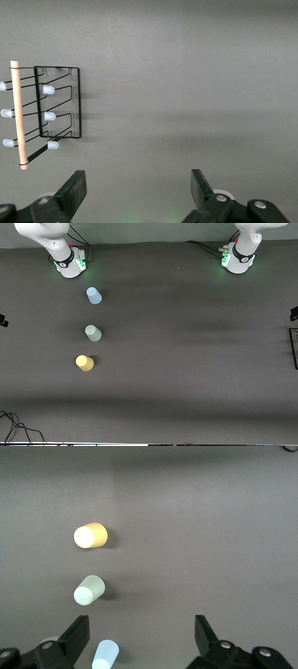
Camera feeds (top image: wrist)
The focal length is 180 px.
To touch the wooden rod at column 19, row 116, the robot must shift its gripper 28 centimeters left, 4 centimeters up and 24 centimeters forward.
